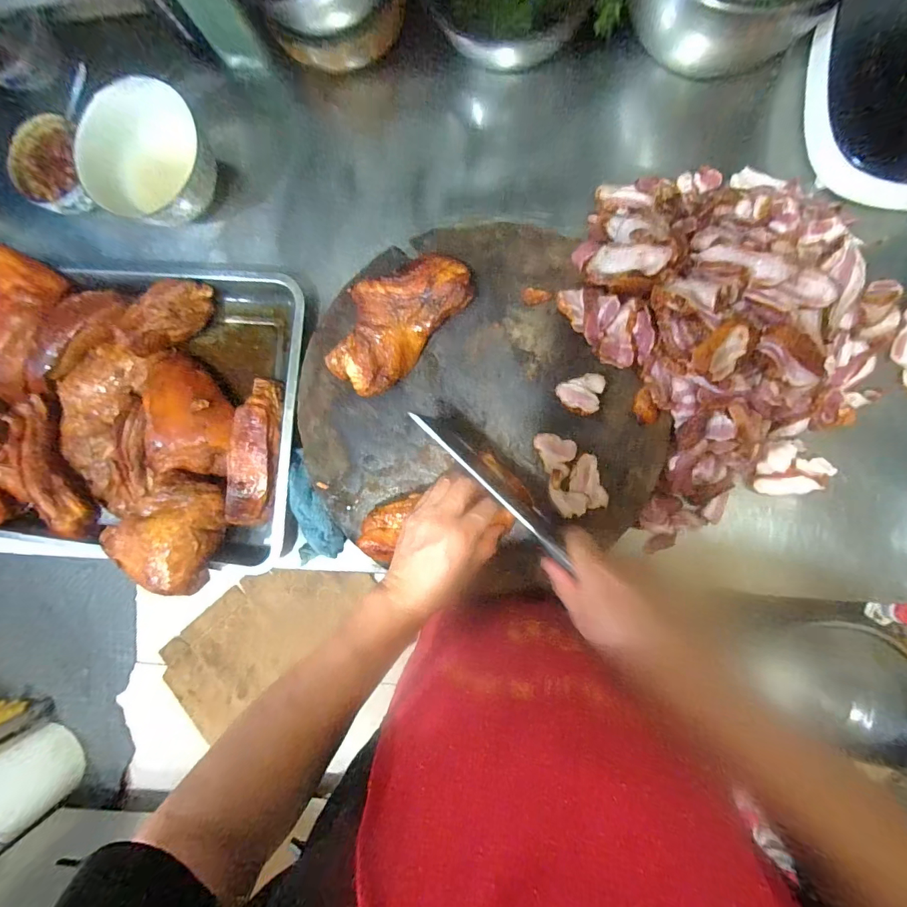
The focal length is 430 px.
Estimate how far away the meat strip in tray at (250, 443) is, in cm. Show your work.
Opposite edges: (262, 378), (242, 527)
Physical size: about 19.9 cm
Apparent size = sqrt((262 - 242)^2 + (527 - 378)^2) = 150 px
Distance = focal length * physical size / apparent size = 430 * 19.9 / 150 = 57.0 cm
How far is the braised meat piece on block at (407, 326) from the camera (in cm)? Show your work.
Opposite edges: (445, 256), (340, 379)
Physical size: about 18.0 cm
Apparent size = sqrt((445 - 340)^2 + (379 - 256)^2) = 162 px
Distance = focal length * physical size / apparent size = 430 * 18.0 / 162 = 47.8 cm
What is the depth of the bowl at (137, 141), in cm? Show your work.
Opposite edges: (146, 76), (146, 223)
Physical size: about 18.7 cm
Apparent size = 223 - 76 = 147 px
Distance = focal length * physical size / apparent size = 430 * 18.7 / 147 = 54.7 cm
